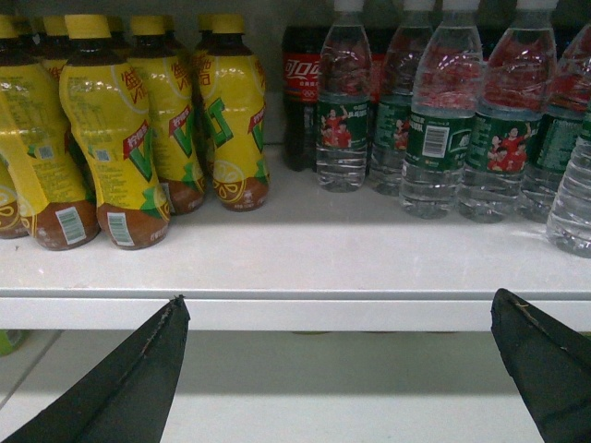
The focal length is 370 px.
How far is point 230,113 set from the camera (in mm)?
372

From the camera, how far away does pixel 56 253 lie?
14.25 inches

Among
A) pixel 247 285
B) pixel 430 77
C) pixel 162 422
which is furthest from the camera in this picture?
pixel 430 77

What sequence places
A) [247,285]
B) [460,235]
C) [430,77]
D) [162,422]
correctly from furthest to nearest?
[460,235], [430,77], [247,285], [162,422]

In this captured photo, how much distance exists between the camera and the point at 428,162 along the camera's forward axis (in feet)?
1.27

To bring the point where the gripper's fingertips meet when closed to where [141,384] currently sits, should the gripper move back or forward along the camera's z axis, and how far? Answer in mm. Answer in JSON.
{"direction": "back", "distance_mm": 26}

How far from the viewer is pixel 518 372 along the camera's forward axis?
0.296 feet

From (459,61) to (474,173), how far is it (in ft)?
0.38

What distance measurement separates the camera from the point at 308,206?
45.3 cm

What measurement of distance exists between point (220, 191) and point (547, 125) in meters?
0.35

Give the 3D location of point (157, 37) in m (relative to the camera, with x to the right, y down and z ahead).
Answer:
(-0.140, -0.186, 0.355)

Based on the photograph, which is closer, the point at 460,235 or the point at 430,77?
the point at 430,77

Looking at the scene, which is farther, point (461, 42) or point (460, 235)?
point (460, 235)

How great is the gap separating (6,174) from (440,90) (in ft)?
1.39

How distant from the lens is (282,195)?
1.569 feet

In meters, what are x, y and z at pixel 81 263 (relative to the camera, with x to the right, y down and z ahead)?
(-0.208, 0.031, 0.347)

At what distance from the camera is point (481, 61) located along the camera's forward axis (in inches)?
13.94

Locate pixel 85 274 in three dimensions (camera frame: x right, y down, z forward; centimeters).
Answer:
(-19.6, 4.0, 33.4)

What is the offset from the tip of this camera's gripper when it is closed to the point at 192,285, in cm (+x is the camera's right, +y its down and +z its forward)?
(-10.4, 2.6, 22.2)

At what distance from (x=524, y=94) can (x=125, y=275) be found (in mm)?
402

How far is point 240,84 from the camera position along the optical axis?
361 mm

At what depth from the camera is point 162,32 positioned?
13.98 inches

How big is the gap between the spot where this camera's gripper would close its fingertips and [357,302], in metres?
0.22

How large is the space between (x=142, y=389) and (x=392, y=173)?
420mm

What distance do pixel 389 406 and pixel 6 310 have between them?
440mm

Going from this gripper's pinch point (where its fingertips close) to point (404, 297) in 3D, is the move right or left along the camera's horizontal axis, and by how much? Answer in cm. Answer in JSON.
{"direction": "right", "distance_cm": 7.8}
